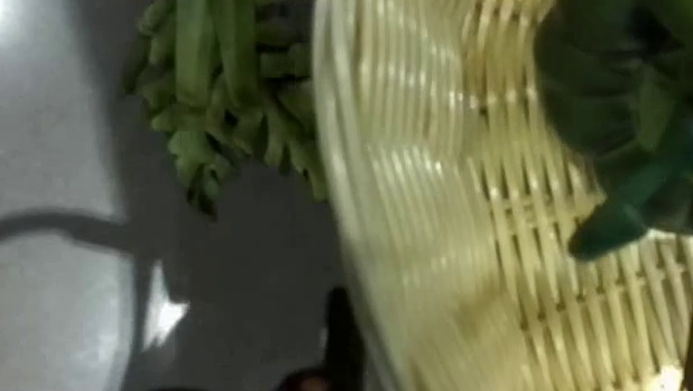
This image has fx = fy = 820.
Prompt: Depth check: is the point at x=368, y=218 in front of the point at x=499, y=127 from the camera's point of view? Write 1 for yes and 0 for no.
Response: 1

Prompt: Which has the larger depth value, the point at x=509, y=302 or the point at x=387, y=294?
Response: The point at x=509, y=302.

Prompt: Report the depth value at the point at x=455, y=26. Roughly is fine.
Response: About 20 cm.

